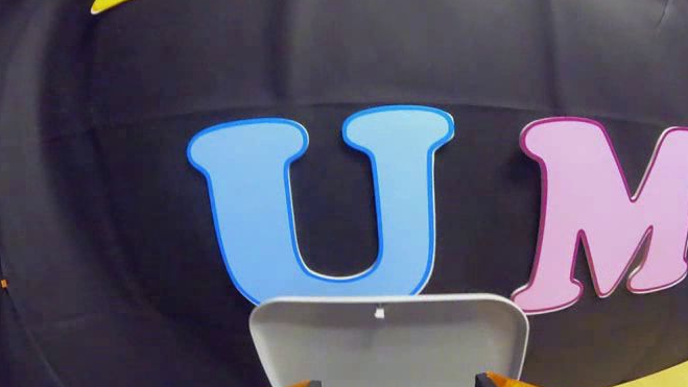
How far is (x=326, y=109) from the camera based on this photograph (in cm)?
39.3

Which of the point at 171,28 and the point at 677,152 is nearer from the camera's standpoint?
the point at 677,152

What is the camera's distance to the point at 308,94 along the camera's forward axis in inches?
15.50

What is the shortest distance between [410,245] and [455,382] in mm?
218

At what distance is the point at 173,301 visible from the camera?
497 millimetres

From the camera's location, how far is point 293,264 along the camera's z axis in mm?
430

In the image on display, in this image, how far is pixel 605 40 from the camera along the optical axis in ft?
1.011

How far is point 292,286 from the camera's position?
437 millimetres

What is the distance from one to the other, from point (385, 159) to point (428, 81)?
118 mm

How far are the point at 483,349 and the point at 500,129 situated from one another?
28.7 cm

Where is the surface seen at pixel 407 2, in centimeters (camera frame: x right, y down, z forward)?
(6.9, -27.7, 35.4)

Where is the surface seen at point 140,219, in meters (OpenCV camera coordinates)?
(-0.335, 0.041, 0.472)

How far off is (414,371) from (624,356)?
54.4 centimetres

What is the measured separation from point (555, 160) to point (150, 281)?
0.656 m

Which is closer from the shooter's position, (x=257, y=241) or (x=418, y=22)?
(x=418, y=22)

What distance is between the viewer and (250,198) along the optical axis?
423 millimetres

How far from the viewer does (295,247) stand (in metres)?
0.426

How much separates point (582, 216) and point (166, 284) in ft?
2.108

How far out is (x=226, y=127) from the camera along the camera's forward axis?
1.353ft

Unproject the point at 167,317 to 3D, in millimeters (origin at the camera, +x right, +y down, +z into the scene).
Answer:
(-332, 245, 511)
